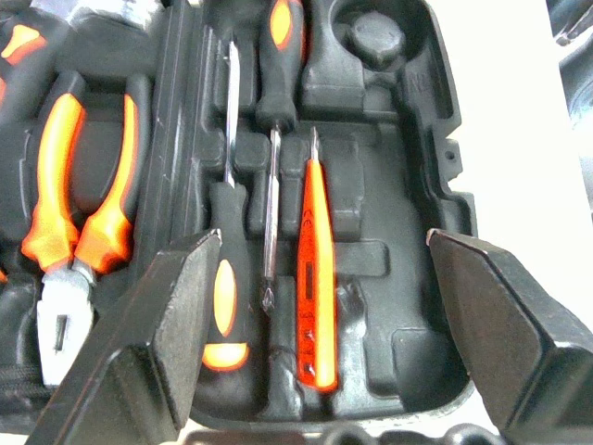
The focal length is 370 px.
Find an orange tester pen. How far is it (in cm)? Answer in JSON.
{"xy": [315, 277], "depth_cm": 14.8}
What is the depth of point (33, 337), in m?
0.13
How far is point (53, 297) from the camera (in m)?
0.13
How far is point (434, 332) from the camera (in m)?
0.15
